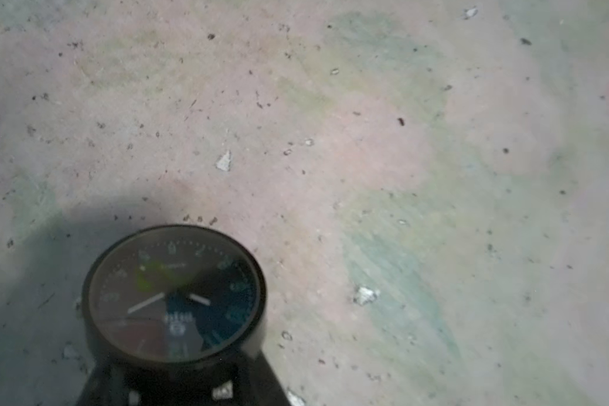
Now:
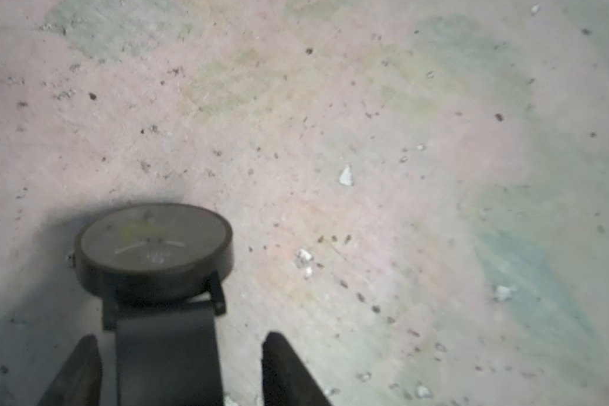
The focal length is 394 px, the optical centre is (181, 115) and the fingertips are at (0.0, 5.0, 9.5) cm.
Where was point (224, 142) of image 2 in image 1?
[109, 115]
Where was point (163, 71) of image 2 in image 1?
[63, 43]
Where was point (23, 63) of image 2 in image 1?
out of view
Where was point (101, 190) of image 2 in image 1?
out of view
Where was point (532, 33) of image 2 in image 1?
[461, 38]
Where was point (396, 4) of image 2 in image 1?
out of view
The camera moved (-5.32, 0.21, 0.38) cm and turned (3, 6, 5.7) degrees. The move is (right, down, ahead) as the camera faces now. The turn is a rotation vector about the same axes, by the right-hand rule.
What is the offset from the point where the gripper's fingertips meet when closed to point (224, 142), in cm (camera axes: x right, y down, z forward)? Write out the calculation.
In image 1: (109, 115)
Lens distortion: small
With the camera's turn undone = (109, 115) rotated by (-3, -6, -5.7) degrees = (67, 145)
Parallax in x = 67 - 224 = -157 px
Pixels from centre = 67 - 181 = -114 px
Depth = (focal length * move right - pixels from centre * move ahead) / parallax = (394 * (-5.32) - (-114) * 0.38) / (-157) = (-2096.08 - (-43.32)) / (-157) = -2052.76 / (-157) = 13.1 cm
Right of the camera = (x - centre x) * depth / focal length = (224 - 181) * 13.1 / 394 = 1.4 cm
Down from the camera = (y - centre y) * depth / focal length = (142 - 115) * 13.1 / 394 = 0.9 cm
Offset = (right, down, depth) - fingertips = (1.4, 0.9, 13.1) - (0.0, 5.0, 9.5) = (1.4, -4.1, 3.6) cm
Between the fingers? no
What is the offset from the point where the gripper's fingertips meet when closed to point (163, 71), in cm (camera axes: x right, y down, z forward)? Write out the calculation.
In image 1: (63, 43)
Lens distortion: small
With the camera's turn undone = (63, 43) rotated by (-3, -6, -5.7) degrees = (12, 76)
Parallax in x = 12 - 163 = -151 px
Pixels from centre = 12 - 181 = -169 px
Depth = (focal length * move right - pixels from centre * move ahead) / parallax = (394 * (-5.32) - (-169) * 0.38) / (-151) = (-2096.08 - (-64.22)) / (-151) = -2031.86 / (-151) = 13.5 cm
Right of the camera = (x - centre x) * depth / focal length = (163 - 181) * 13.5 / 394 = -0.6 cm
Down from the camera = (y - centre y) * depth / focal length = (71 - 115) * 13.5 / 394 = -1.5 cm
Offset = (right, down, depth) - fingertips = (-0.6, -1.5, 13.5) - (0.0, 5.0, 9.5) = (-0.6, -6.5, 4.0) cm
Between the fingers? no
